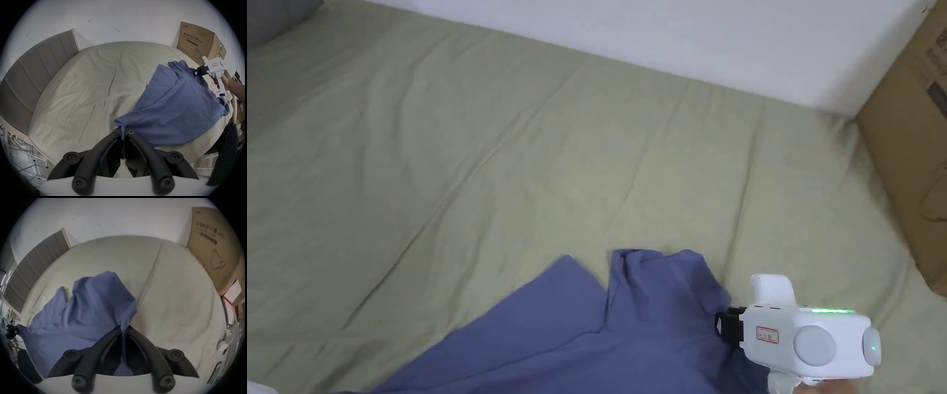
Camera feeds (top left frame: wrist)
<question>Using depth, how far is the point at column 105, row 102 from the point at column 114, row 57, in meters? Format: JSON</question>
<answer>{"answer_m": 0.341}</answer>
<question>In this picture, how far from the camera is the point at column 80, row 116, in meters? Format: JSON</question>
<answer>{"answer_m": 0.206}</answer>
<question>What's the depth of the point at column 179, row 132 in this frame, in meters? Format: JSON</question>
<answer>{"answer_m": 0.145}</answer>
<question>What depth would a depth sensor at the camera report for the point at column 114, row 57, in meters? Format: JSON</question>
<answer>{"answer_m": 0.426}</answer>
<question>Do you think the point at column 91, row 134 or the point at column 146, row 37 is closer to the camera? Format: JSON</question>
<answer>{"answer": "point at column 91, row 134"}</answer>
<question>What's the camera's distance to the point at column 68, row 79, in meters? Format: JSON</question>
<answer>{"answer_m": 0.335}</answer>
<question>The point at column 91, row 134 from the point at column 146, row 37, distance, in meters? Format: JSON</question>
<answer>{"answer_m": 1.143}</answer>
